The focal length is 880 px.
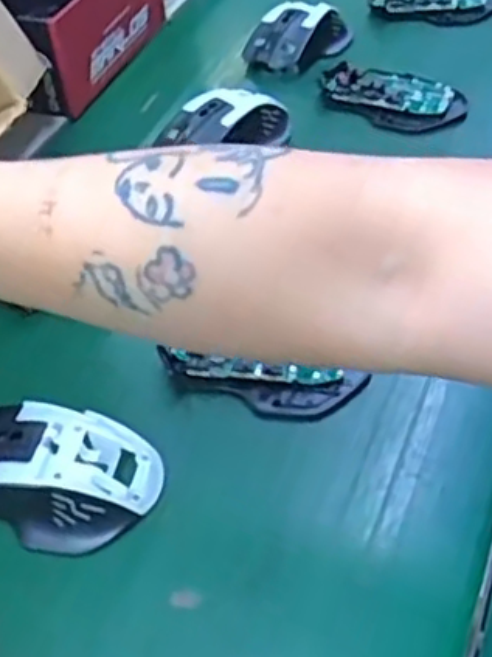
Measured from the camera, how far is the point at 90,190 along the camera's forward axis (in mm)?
335

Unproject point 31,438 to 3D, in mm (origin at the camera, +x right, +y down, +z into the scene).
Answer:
(-108, 54, 446)

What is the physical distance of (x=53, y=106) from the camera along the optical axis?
71.3 centimetres

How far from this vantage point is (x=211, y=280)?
32.7cm

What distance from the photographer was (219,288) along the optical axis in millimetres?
328

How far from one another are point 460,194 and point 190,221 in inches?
3.80

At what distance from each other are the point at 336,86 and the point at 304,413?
32.3cm

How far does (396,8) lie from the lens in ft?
2.595

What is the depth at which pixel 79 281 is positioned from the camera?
1.127ft

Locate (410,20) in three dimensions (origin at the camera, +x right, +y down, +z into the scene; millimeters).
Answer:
(149, -280, 782)

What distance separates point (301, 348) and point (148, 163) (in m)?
0.092

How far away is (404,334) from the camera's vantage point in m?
0.317

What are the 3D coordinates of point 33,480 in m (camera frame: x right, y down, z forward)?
(-0.103, 0.072, 0.429)

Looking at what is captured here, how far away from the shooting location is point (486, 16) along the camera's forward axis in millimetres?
784

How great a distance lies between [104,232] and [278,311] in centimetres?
7.3

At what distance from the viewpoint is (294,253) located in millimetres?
318

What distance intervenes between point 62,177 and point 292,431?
20.7 cm
